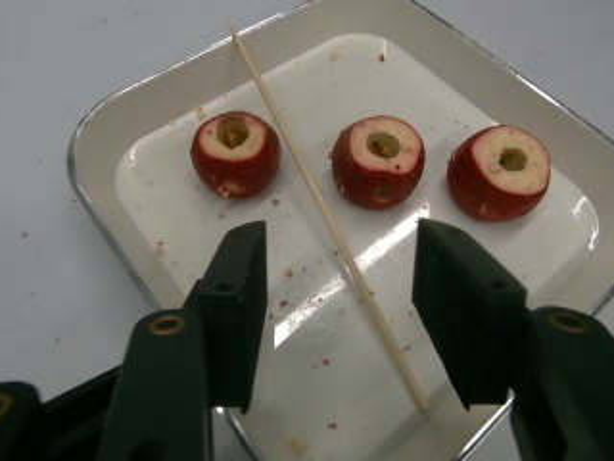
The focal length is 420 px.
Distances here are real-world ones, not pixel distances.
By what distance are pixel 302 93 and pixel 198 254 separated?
0.261 ft

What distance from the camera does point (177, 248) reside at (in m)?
0.134

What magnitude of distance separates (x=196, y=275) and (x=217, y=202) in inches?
1.07

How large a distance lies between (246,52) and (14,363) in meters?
0.132

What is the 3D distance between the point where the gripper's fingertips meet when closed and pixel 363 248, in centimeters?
2.5

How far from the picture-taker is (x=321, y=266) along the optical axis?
133mm

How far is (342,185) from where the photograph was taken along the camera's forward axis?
0.139 m

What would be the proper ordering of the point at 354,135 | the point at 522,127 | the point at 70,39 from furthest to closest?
1. the point at 70,39
2. the point at 522,127
3. the point at 354,135

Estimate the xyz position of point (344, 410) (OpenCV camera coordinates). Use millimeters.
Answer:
(10, 49, 114)

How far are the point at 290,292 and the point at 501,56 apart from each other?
14.9 cm

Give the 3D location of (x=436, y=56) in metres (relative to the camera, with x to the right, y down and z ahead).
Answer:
(0.054, -0.072, 0.174)

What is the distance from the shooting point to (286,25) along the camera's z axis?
0.168m

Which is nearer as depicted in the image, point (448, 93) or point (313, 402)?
point (313, 402)

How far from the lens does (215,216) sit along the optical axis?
0.459ft

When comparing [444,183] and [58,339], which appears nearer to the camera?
[58,339]

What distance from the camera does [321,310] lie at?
0.126 metres

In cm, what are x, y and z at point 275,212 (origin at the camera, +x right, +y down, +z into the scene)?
(-1.1, -0.6, 14.1)

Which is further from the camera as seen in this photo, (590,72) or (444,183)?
(590,72)

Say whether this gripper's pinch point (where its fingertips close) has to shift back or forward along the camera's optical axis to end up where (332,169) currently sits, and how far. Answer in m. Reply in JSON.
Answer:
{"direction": "forward", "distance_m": 0.028}

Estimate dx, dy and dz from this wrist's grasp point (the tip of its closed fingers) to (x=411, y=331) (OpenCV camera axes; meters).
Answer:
(0.024, 0.023, 0.011)

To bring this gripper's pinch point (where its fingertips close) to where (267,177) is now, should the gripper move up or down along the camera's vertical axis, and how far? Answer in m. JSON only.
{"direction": "up", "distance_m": 0.025}

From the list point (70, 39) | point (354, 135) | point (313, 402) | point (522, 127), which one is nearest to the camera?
point (313, 402)

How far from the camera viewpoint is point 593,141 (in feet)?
0.475

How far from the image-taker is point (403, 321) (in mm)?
126

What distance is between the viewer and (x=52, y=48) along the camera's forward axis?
0.178 metres

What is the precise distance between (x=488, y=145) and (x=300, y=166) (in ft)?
0.206

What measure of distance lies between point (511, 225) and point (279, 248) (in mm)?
80
